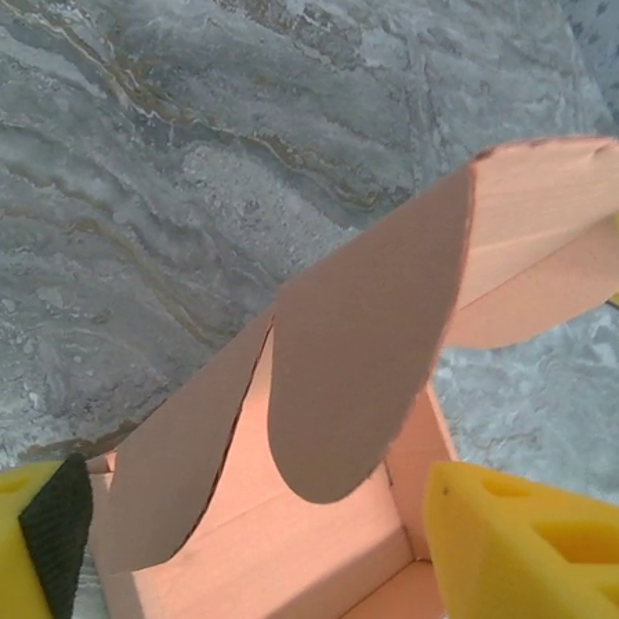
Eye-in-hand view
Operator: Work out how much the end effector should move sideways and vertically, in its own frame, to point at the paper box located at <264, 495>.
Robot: 0.2 in to the right; 4.2 in down
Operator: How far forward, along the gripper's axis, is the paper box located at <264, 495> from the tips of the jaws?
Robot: around 4.0 in
